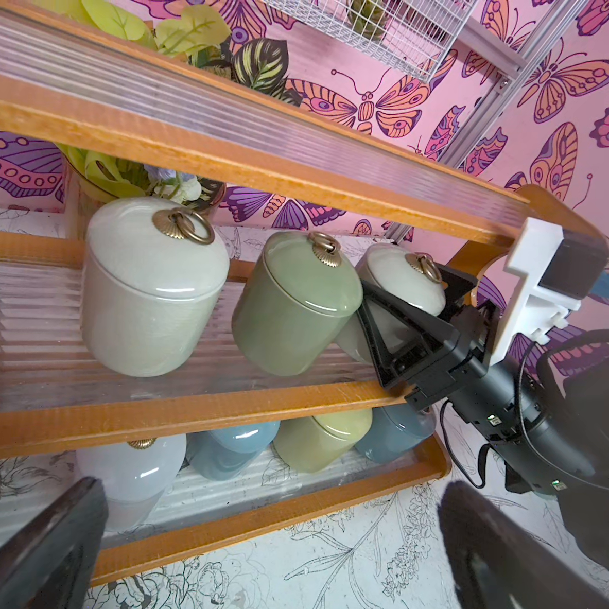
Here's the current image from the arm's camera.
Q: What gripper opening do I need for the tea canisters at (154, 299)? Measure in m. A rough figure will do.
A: The tea canisters at (154, 299): about 0.07 m.
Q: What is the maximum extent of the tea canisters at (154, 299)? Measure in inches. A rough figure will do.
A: Best guess, 4 in.
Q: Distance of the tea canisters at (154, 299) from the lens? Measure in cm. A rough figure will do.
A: Maybe 16 cm.
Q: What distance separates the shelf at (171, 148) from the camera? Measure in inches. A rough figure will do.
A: Roughly 5 in.
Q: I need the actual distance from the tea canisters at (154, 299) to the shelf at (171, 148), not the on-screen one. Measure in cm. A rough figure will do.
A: Roughly 7 cm in a straight line.
